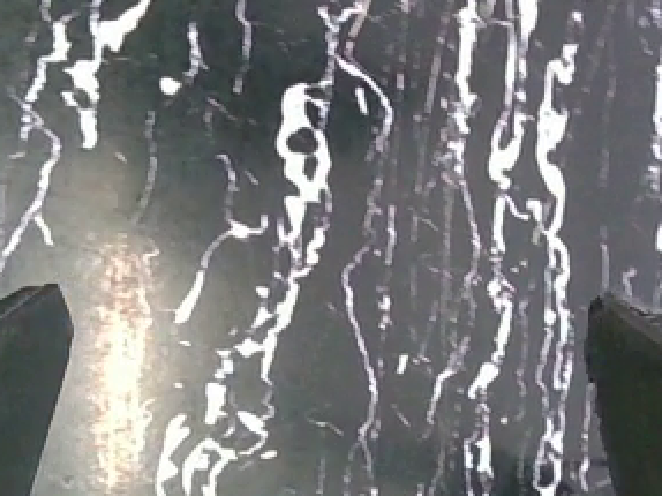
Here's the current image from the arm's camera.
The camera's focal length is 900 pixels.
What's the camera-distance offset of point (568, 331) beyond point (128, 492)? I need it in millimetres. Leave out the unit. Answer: 183
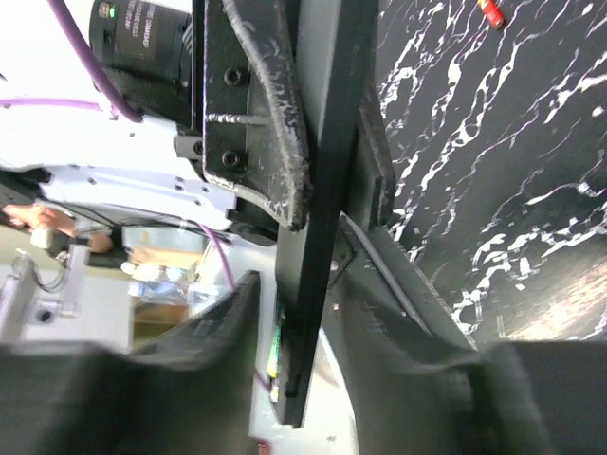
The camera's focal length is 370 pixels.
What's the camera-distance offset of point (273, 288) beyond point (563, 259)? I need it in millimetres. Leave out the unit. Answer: 361
